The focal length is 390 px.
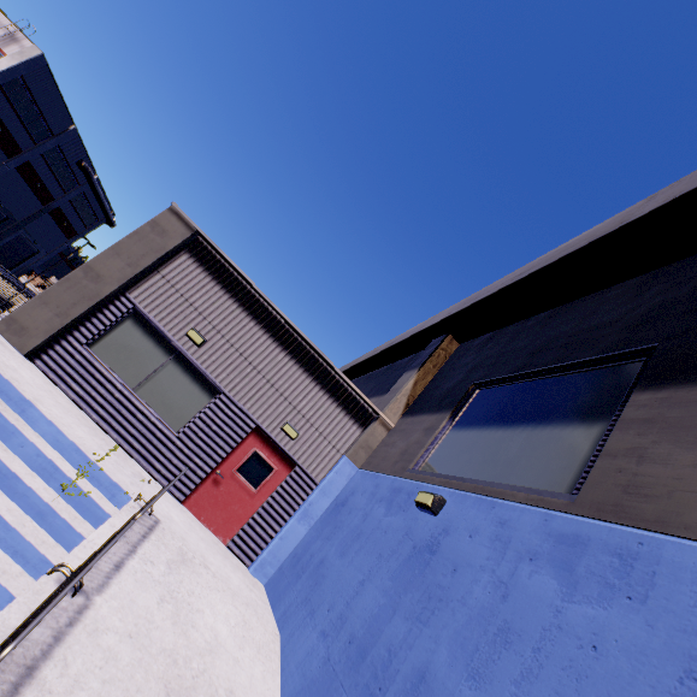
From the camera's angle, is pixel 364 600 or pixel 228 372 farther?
pixel 228 372

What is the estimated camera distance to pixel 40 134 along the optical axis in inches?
1426

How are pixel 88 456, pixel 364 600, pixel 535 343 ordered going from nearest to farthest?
pixel 364 600, pixel 88 456, pixel 535 343

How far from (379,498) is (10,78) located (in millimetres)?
43693

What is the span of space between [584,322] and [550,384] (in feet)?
5.03

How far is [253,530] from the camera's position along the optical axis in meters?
9.27

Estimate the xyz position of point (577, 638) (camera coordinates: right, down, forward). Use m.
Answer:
(1.88, 2.40, 3.23)

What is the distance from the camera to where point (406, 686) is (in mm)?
4047

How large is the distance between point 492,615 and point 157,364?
342 inches

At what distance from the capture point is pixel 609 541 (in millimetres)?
3685

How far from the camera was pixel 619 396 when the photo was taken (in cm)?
530

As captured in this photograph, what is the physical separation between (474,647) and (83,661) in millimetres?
3766

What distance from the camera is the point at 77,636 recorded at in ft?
12.0

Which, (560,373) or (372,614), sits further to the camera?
(560,373)

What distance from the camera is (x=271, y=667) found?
573 cm

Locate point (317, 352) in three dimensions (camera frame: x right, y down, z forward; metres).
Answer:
(-0.88, 0.12, 10.61)

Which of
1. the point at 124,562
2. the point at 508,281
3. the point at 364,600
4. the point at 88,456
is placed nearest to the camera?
the point at 124,562

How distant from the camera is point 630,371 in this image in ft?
18.2

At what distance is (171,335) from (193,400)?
5.71ft

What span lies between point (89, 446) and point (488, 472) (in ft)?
22.6

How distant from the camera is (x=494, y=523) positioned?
498 centimetres

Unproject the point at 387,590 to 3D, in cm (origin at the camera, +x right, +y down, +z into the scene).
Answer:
(54, 347, 550)
